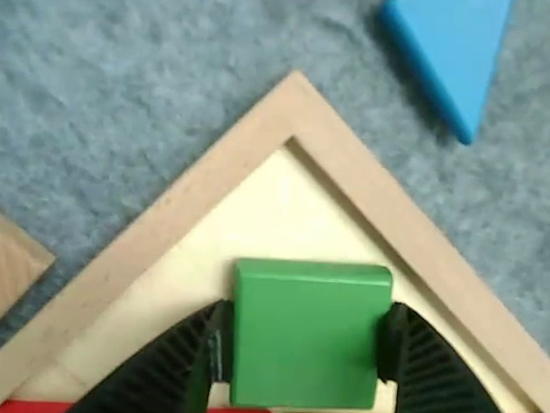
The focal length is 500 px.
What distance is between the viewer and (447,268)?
0.371ft

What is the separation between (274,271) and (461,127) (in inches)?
1.95

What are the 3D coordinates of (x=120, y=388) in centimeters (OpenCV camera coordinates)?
(-2.8, 3.3, 9.0)

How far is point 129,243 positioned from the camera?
108 millimetres

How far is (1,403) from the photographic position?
0.388 ft

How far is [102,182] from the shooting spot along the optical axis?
11.4cm

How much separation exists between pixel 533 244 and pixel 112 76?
10.5 cm

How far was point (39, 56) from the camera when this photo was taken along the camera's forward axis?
0.11 meters

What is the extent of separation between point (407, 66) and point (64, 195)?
8.1cm

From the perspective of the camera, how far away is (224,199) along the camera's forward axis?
11.4cm

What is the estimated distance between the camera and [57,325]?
113 mm

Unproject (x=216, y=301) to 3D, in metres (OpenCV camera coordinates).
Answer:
(-0.014, 0.022, 0.116)

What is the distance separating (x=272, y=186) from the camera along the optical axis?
0.11 m

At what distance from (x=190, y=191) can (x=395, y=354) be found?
54mm

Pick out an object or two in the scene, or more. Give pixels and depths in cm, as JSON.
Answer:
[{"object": "green square", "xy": [313, 290], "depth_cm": 11.0}, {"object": "light blue triangle", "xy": [460, 37], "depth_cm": 10.0}]
